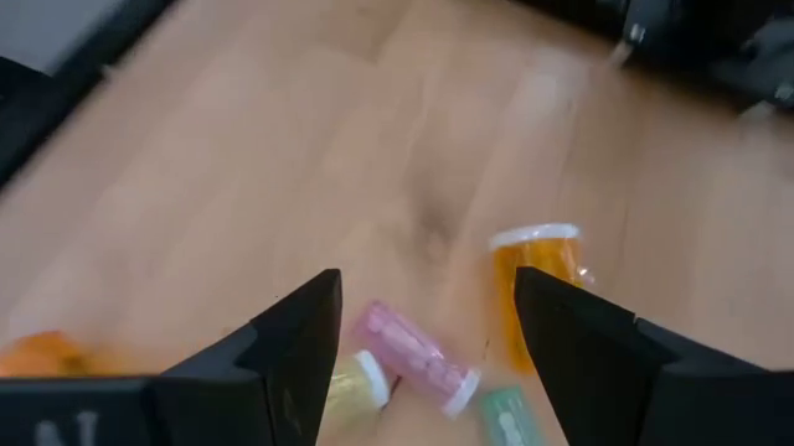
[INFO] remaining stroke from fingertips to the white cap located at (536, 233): 5 in.
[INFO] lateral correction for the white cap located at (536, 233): Right.
